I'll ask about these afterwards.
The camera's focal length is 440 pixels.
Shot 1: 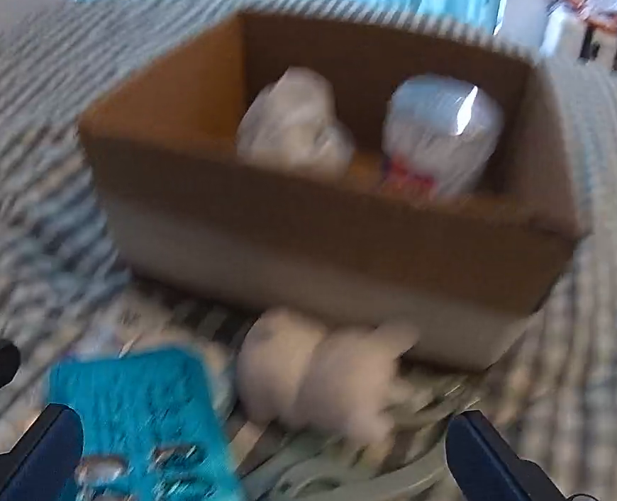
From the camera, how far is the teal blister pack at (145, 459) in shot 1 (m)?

0.137

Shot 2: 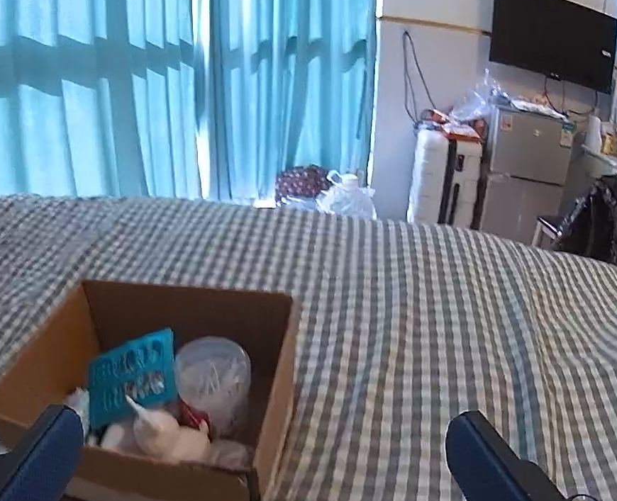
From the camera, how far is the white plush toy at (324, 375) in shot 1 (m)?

0.166

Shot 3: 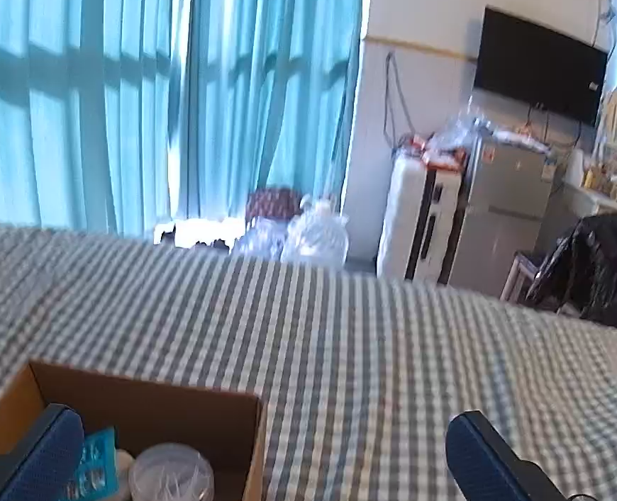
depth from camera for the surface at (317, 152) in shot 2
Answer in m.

2.464

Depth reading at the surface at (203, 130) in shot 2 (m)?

2.346

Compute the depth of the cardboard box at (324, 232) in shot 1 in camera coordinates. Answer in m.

0.162

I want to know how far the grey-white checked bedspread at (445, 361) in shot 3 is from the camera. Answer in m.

0.505

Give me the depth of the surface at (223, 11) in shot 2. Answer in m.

2.075

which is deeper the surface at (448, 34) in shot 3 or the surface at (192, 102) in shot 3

surface at (192, 102) in shot 3

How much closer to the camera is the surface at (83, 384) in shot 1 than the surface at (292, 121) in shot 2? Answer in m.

2.232

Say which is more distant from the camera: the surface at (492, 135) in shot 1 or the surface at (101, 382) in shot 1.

surface at (492, 135) in shot 1

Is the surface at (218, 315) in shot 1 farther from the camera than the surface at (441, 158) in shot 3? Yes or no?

no

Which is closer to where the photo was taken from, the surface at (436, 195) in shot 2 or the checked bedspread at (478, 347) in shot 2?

checked bedspread at (478, 347) in shot 2

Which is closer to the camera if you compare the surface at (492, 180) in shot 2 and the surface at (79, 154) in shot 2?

surface at (79, 154) in shot 2

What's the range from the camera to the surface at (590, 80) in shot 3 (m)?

1.792

